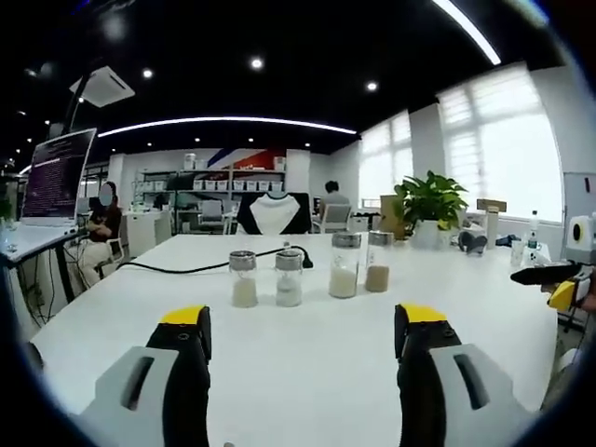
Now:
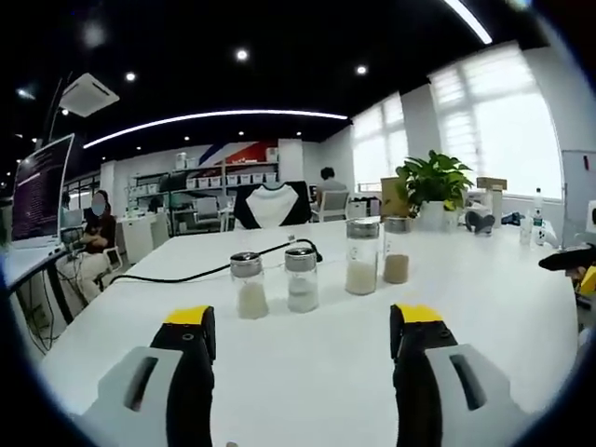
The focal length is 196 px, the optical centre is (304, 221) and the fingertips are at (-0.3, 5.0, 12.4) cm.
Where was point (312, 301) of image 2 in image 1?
[295, 297]
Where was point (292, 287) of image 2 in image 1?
[280, 284]
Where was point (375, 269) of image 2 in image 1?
[356, 276]
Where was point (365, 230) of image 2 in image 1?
[348, 240]
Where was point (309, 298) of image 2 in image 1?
[293, 295]
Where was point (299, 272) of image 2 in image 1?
[287, 271]
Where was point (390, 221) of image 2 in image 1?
[373, 234]
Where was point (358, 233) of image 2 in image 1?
[342, 243]
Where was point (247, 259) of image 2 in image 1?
[244, 256]
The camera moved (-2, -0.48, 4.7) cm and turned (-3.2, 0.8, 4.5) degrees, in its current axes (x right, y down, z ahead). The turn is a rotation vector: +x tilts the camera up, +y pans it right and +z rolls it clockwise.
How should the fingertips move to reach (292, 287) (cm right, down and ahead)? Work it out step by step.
Same point in image 1: (280, 284)
Lens distortion: small
With the camera's turn undone = (280, 284) rotated by (3.2, -0.8, -4.5) degrees = (282, 274)
Disparity in y = 274 - 287 = -13 px
Pixels from centre = 274 - 221 = 53 px
Depth = (focal length * move down - pixels from centre * move ahead) / disparity = (196 * (-0.48) - 53 * 4.7) / (-13) = (-94.08 - 249.1) / (-13) = -343.18 / (-13) = 26.4 cm
Right of the camera: about -1.6 cm
Down from the camera: about 9.2 cm
From the fingertips = (right, down, depth) - fingertips = (-1.6, 9.2, 26.4) - (-0.3, 5.0, 12.4) = (-1.3, 4.2, 14.0) cm
Between the fingers? no
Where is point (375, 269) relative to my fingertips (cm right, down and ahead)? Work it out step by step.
Same point in image 1: (356, 276)
Lens distortion: too large to triangulate
Depth by eye: about 30.8 cm
Right of the camera: about 12.0 cm
Down from the camera: about 8.0 cm
From the fingertips = (right, down, depth) - fingertips = (12.0, 8.0, 30.8) - (-0.3, 5.0, 12.4) = (12.3, 3.0, 18.4) cm
Between the fingers? no
